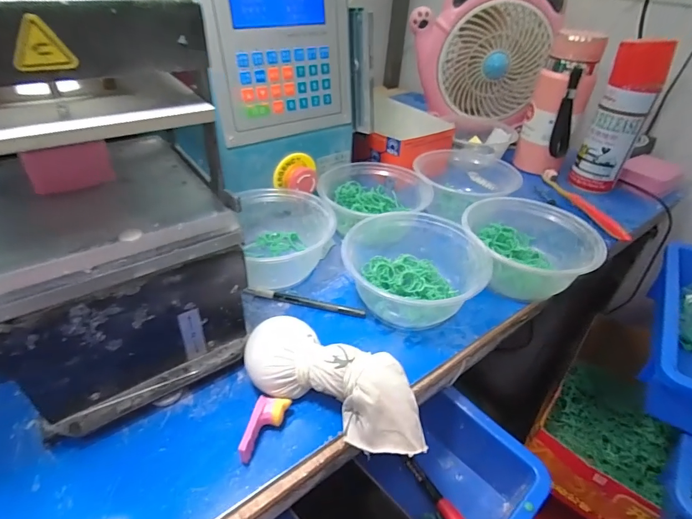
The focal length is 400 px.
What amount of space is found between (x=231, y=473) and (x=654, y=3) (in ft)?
2.86

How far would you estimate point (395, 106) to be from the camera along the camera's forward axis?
2.317 ft

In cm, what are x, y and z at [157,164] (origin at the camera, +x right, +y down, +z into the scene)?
(-14.0, -7.0, 29.1)

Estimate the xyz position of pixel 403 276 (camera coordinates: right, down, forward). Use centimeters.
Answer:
(5.6, 1.7, 38.8)

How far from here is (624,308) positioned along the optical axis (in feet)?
2.26

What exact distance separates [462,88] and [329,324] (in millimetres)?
521

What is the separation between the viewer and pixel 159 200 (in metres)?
0.25

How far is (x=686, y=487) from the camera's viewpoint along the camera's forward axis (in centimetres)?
39.2

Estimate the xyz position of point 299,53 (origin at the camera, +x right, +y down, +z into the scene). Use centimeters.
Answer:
(-5.0, -21.7, 41.8)

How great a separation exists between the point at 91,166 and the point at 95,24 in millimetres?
106

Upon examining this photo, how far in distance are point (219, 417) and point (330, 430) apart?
8.5 cm

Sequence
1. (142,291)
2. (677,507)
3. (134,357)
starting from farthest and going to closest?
(677,507)
(134,357)
(142,291)

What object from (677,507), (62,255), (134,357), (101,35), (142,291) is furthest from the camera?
(677,507)

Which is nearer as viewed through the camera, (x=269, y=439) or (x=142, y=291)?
(x=142, y=291)

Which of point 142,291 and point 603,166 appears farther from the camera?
point 603,166

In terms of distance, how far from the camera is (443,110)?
71.1 centimetres

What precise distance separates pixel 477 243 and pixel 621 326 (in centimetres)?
48.5

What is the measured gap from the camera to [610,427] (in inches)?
22.49

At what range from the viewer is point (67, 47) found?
6.60 inches

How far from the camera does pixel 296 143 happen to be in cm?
46.5

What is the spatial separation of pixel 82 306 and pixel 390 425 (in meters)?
0.21

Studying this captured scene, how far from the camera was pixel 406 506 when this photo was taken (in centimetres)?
37.4

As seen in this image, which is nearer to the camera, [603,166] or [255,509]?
[255,509]
